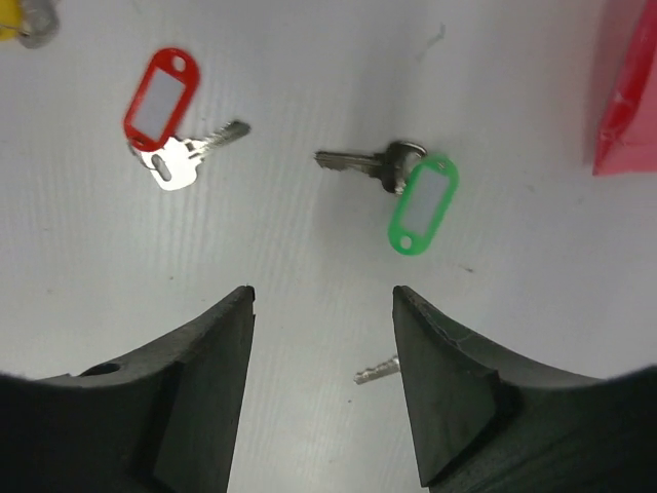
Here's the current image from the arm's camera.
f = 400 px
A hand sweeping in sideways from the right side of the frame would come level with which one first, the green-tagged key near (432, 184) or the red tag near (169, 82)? The green-tagged key.
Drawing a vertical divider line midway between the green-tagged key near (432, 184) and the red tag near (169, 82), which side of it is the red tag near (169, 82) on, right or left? Left.
